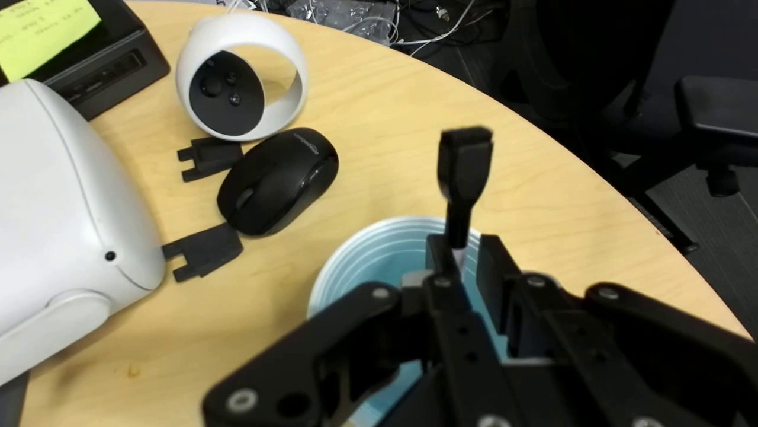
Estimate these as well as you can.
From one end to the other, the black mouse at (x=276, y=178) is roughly 9 cm.
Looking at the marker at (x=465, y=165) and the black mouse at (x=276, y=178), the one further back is the black mouse.
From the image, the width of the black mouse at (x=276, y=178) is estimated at 6 cm.
